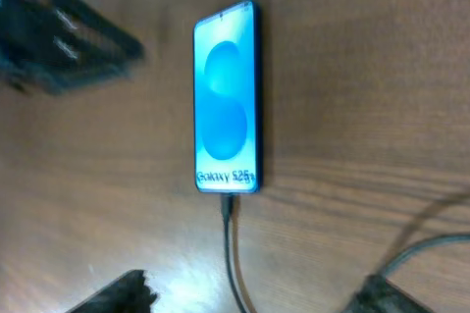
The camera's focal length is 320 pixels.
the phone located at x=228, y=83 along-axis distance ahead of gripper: 0.21m
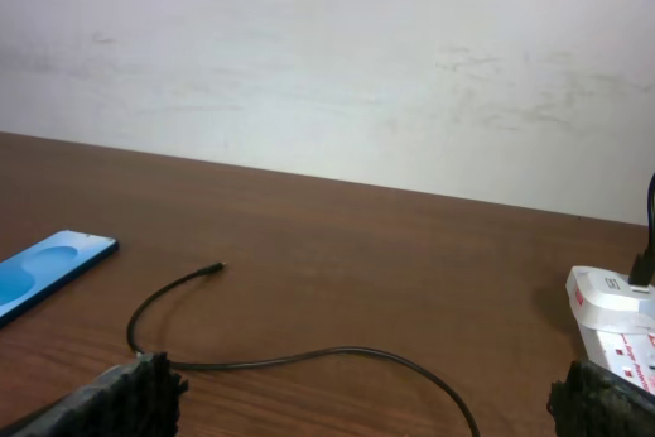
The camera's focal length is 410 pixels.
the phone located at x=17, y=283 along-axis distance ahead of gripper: 0.24m
